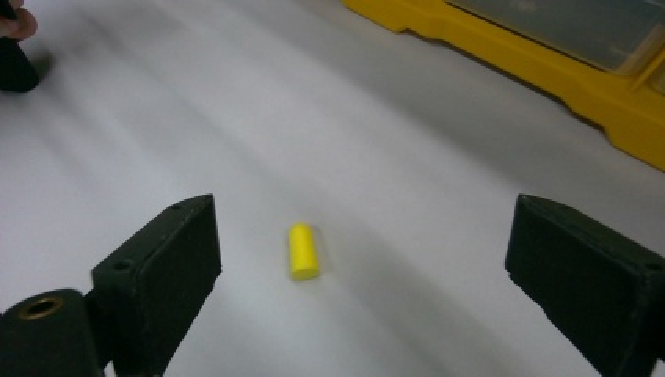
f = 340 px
The camera is separated from the surface at (107, 46) by 248 millimetres.
Along the camera's viewing axis, the surface at (356, 36) is 230 millimetres out.
The actual distance between the surface at (143, 118) and the surface at (356, 36) is close to 147 millimetres.
When the surface at (77, 120) and the surface at (215, 352) are compared by distance to the camera, the closer is the surface at (215, 352).
Relative to the camera, the surface at (143, 118) sits at a depth of 208 millimetres.
Measured from the camera, the surface at (203, 135) is 197 millimetres away.
The picture puts the surface at (413, 139) at a depth of 184 millimetres.
